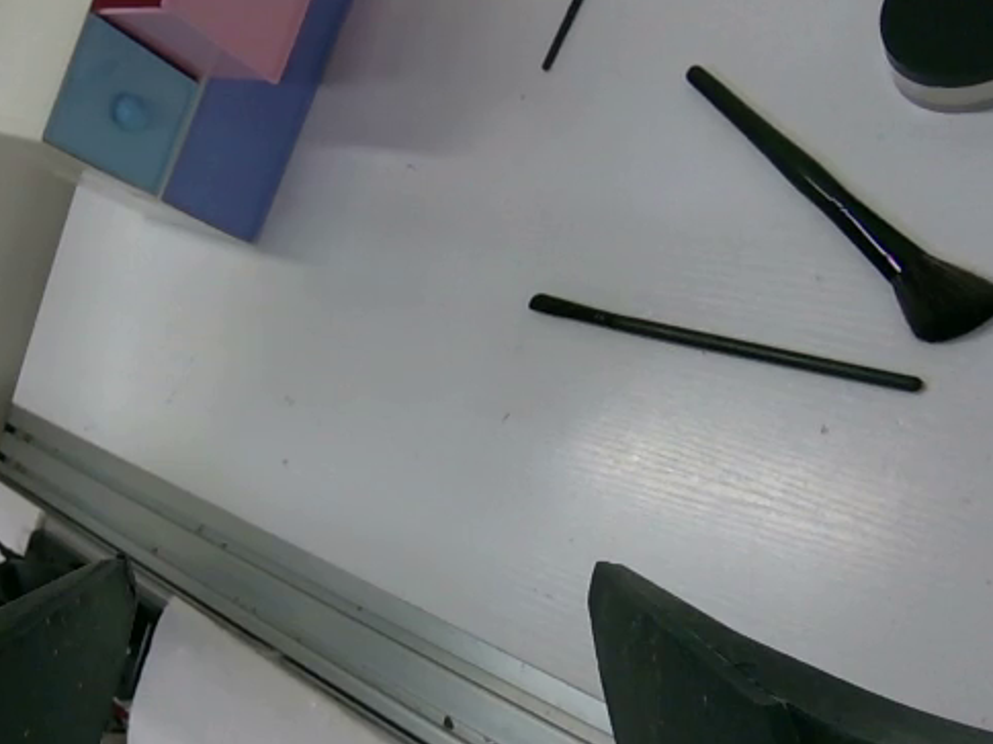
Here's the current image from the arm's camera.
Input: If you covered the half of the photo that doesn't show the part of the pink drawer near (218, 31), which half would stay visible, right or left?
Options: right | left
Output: left
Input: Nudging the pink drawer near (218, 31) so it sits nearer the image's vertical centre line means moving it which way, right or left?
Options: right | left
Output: right
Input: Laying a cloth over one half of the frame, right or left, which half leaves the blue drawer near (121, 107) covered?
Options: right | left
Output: left
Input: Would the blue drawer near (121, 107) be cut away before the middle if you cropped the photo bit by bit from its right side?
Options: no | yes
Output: no
